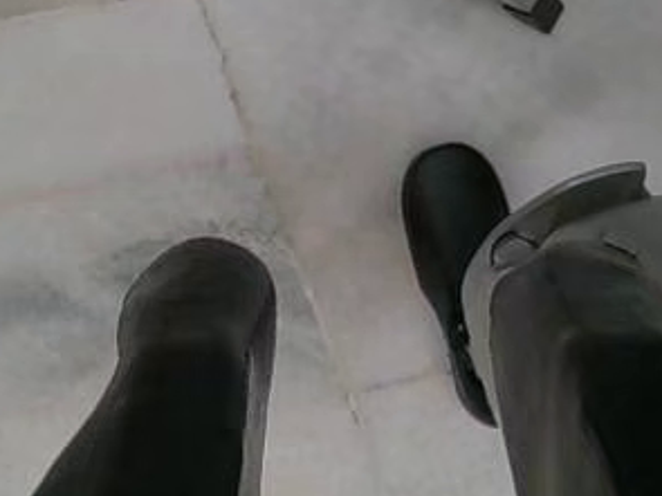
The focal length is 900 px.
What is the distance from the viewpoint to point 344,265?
0.57 meters

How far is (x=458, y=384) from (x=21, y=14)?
0.36m

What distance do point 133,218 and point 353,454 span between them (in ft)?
0.69

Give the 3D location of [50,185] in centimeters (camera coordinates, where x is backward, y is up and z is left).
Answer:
(-56.8, 3.9, 17.7)

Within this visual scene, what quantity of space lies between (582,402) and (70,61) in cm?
53.3

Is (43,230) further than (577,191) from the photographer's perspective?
Yes

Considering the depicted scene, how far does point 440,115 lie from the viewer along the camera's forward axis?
55.8cm

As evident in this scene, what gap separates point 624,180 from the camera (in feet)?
1.17

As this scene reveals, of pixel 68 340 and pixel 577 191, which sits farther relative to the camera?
pixel 68 340

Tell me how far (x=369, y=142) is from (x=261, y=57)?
0.09 metres

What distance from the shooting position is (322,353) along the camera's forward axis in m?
0.58

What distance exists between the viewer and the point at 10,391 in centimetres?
59.0

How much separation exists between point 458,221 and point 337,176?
8.2cm

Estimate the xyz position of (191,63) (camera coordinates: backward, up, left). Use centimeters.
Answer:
(-55.5, 11.3, 8.5)

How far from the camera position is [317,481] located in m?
0.59

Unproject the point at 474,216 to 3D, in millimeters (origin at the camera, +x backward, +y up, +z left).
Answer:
(-540, 18, -86)

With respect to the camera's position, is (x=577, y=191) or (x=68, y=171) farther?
(x=68, y=171)

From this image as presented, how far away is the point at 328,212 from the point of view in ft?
1.87

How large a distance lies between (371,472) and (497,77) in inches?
10.47

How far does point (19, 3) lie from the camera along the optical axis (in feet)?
1.81

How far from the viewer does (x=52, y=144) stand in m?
0.56
